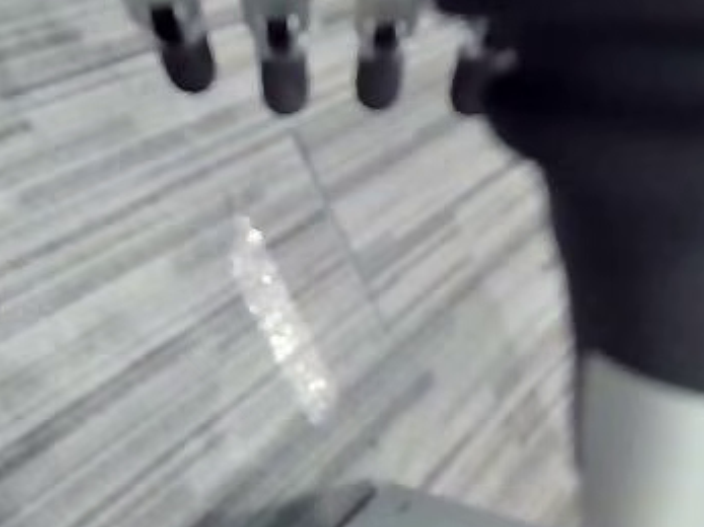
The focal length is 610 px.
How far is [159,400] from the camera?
2.222 ft

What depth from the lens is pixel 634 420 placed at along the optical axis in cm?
6.9

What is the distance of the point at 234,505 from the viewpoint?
28.64 inches

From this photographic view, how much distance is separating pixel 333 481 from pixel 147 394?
0.281 metres

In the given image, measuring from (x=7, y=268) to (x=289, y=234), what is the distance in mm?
329

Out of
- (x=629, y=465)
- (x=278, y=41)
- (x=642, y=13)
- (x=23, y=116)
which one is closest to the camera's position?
(x=642, y=13)

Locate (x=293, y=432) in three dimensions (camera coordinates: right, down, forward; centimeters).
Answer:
(-7.4, 20.8, 78.1)

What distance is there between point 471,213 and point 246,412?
1.638 ft

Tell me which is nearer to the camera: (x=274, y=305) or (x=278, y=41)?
(x=278, y=41)

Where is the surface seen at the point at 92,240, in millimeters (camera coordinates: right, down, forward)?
(-274, -25, 638)

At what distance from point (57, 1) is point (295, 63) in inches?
23.10

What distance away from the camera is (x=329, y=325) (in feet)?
2.711

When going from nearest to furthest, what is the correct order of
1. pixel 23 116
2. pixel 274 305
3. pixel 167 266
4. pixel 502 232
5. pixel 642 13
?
1. pixel 642 13
2. pixel 23 116
3. pixel 167 266
4. pixel 274 305
5. pixel 502 232

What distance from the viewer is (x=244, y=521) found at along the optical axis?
0.734 metres

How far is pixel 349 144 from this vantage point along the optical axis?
0.865 metres

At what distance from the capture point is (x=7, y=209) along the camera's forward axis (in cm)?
58.8

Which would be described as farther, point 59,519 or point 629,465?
point 59,519

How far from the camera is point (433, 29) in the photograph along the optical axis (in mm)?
993

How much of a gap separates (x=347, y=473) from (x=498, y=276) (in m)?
0.420

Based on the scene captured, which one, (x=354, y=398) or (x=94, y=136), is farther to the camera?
(x=354, y=398)

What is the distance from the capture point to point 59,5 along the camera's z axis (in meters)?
0.624

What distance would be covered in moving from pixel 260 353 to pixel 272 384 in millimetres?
41

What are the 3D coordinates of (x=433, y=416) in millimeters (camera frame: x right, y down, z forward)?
(119, 224, 935)
